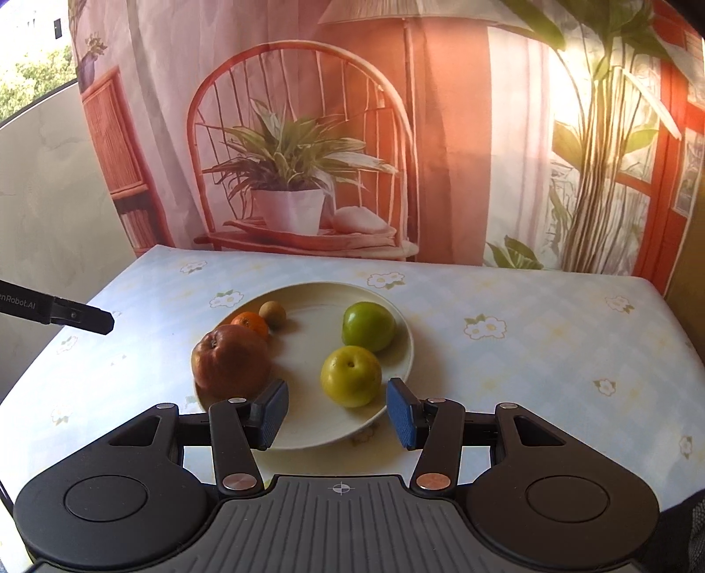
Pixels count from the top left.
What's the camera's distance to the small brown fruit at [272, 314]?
0.330 m.
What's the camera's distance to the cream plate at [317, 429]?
0.240 m.
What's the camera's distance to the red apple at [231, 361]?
0.243 m.
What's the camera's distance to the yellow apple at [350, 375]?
0.228 m.
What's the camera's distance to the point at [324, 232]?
0.545 m.
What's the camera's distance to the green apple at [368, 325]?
0.272 m.
